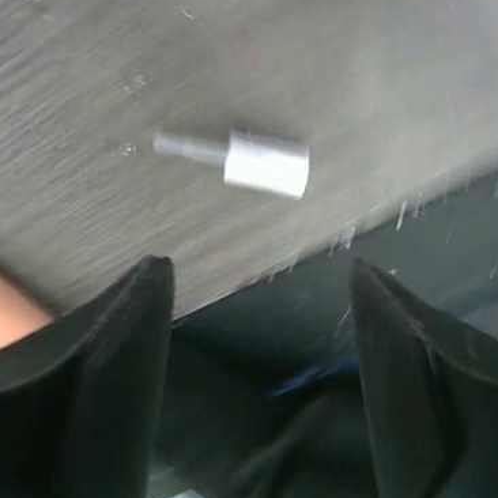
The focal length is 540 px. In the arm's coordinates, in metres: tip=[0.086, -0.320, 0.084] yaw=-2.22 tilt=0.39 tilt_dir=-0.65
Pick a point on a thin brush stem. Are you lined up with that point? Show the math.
Thin brush stem: pixel (192, 148)
Where the gripper would land: (263, 173)
Offset right in the picture: about -0.027 m
Offset up in the picture: about 0.008 m
Picture right, in the arm's axes = (cos(yaw), sin(yaw)) = (cos(-2.22), sin(-2.22)) = (-0.605, -0.797)
Picture up, in the arm's axes = (-sin(yaw), cos(yaw)) = (0.797, -0.605)
Move = offset right * picture right + offset up * picture up = -0.027 * (-0.605, -0.797) + 0.008 * (0.797, -0.605) = (0.023, 0.017) m
Goal = tip + move = (0.086, -0.320) + (0.023, 0.017) = (0.109, -0.303) m
Length of the move = sqrt(0.023^2 + 0.017^2) = 0.029 m
Lined up (within 0.02 m)? 0.029 >= 0.02, so no
